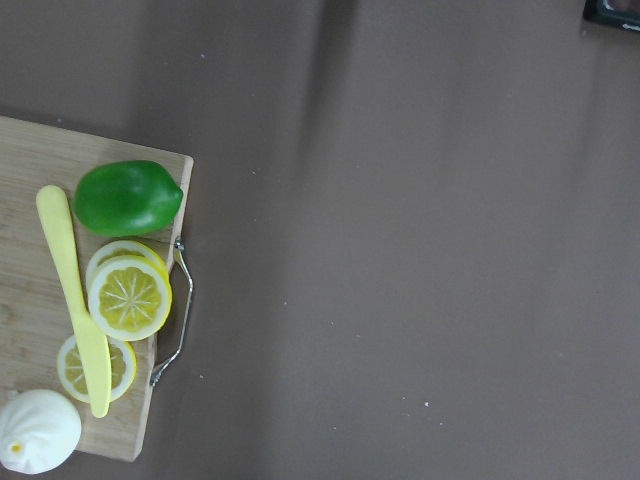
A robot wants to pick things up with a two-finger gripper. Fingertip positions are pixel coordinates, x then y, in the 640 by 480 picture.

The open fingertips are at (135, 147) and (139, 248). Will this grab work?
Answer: Yes

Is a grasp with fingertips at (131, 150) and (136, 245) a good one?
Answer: Yes

